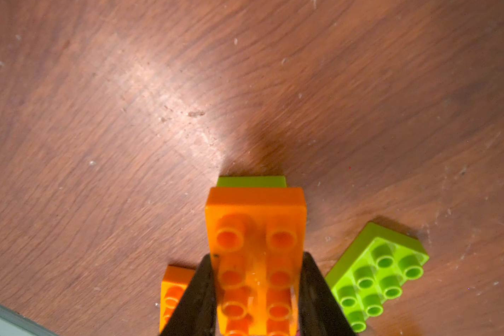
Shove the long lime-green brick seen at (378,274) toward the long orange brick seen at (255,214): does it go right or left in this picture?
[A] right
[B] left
[B] left
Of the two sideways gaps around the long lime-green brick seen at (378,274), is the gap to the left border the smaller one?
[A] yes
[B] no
[B] no
